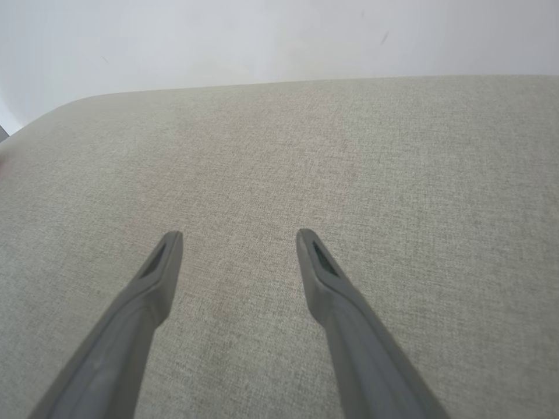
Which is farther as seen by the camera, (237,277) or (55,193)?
(55,193)

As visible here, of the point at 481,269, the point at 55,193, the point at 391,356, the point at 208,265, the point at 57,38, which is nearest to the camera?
the point at 391,356

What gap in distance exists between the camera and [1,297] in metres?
0.168

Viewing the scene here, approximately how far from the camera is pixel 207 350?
5.03 inches

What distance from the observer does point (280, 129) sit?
24.7 centimetres

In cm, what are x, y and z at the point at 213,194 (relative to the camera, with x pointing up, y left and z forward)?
(1.1, 4.6, 19.8)

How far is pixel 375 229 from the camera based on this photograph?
15.8 centimetres

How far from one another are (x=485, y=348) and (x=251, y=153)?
18.2 centimetres

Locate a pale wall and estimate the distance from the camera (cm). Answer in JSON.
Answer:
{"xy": [284, 35], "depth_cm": 47.9}

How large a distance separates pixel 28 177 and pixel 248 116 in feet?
0.771

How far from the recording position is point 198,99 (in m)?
0.329

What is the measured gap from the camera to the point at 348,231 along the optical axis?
160mm

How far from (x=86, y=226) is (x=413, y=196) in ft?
0.727

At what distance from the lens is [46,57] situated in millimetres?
659

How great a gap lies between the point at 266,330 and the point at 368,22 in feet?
1.532

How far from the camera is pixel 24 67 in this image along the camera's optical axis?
2.315 ft

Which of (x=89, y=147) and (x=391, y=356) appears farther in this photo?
(x=89, y=147)

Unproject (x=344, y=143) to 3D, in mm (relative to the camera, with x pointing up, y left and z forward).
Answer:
(48, -47, 219)
